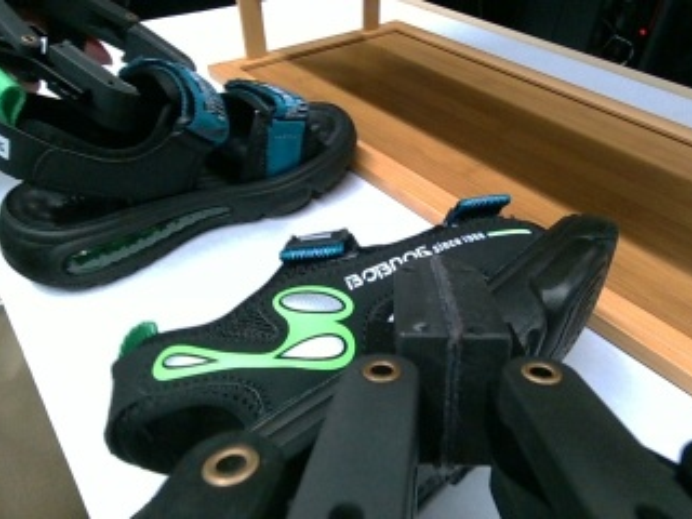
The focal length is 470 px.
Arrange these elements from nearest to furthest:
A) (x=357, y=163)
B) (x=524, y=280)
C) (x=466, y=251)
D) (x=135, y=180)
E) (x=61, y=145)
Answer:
(x=524, y=280), (x=466, y=251), (x=61, y=145), (x=135, y=180), (x=357, y=163)

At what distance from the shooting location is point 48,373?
0.675ft

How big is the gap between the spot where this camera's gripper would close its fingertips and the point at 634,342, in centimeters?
13.9

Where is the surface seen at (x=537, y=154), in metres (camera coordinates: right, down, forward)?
(0.132, -0.072, 0.313)

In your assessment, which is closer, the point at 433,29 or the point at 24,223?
the point at 24,223

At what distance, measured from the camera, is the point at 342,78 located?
0.411 meters

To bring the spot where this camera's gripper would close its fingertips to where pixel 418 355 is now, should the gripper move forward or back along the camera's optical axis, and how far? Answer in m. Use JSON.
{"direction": "back", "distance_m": 0.035}

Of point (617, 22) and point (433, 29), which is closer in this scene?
point (433, 29)

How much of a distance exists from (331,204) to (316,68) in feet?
0.663

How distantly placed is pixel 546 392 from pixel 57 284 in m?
0.236

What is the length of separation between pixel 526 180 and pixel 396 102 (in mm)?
137

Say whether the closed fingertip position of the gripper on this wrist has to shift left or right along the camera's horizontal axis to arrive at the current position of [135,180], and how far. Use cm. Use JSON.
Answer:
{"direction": "left", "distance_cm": 11.5}

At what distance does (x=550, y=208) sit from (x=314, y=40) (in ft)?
1.041

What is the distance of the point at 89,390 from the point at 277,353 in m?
0.138

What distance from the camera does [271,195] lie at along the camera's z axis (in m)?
0.265

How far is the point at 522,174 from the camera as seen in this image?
29.6 cm

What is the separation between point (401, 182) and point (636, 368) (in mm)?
160

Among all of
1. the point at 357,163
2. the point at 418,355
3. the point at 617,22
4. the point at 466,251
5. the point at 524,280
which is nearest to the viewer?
the point at 418,355

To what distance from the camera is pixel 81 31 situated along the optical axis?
270mm

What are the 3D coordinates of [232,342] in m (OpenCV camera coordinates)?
(-0.024, 0.018, 0.103)

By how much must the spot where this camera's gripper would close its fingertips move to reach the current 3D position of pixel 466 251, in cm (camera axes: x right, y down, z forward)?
(2.1, -0.9, 3.9)

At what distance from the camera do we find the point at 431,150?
0.321 m

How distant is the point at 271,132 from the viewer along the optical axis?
25.1 cm

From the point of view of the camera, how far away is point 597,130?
33.7cm

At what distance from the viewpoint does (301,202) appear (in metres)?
0.274

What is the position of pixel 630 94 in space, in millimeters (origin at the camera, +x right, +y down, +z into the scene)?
(260, -152, 406)

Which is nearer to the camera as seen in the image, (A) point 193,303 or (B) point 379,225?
(A) point 193,303
